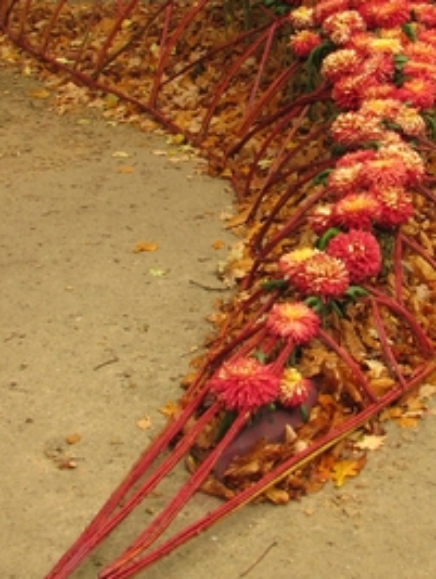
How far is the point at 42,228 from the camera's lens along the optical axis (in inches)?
216

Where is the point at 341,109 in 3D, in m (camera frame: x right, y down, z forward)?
(0.47, -0.68, 5.21)

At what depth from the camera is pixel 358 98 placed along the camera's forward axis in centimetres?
499

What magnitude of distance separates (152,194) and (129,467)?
2292mm

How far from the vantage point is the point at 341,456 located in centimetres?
375

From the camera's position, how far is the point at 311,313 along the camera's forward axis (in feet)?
12.5

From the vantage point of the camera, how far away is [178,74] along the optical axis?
7.00m

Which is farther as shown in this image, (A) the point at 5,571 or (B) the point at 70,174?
(B) the point at 70,174

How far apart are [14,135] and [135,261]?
1844mm

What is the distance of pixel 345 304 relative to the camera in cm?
407

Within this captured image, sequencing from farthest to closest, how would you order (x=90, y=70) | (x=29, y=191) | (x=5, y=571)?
1. (x=90, y=70)
2. (x=29, y=191)
3. (x=5, y=571)

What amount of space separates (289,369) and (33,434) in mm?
769

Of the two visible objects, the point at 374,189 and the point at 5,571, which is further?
the point at 374,189

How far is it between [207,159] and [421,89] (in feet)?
5.37

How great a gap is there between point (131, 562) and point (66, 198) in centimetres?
280

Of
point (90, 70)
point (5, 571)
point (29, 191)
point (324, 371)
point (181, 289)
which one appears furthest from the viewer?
point (90, 70)

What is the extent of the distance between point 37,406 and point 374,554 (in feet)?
3.99

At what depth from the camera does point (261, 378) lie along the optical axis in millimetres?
3618

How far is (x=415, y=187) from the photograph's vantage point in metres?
4.48

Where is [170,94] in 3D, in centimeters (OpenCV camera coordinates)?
(-25, -102, 724)

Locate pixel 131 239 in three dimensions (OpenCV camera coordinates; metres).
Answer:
(-0.33, -0.19, 5.36)

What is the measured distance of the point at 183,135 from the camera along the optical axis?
6632 millimetres
